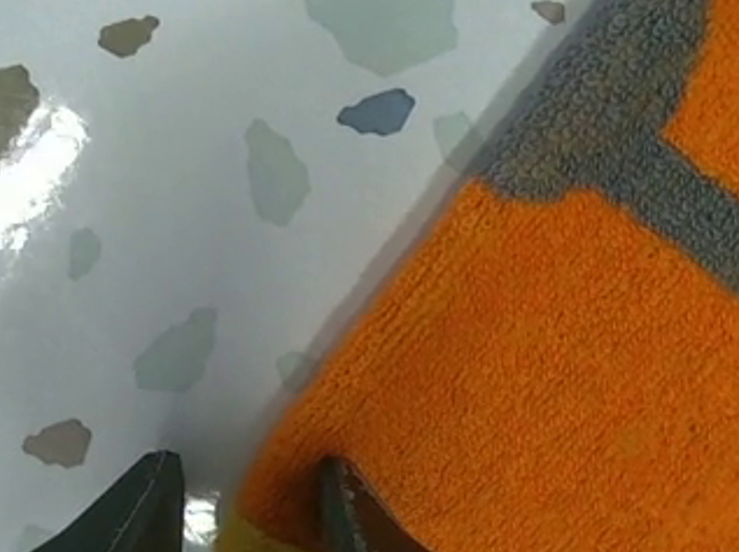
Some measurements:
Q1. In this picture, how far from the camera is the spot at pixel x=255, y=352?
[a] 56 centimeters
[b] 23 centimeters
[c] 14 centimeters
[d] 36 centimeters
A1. [c]

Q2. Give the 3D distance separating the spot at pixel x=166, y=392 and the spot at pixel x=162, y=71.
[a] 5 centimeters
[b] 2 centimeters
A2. [a]

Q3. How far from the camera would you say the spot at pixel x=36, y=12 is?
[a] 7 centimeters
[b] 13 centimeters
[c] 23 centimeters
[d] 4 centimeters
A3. [b]

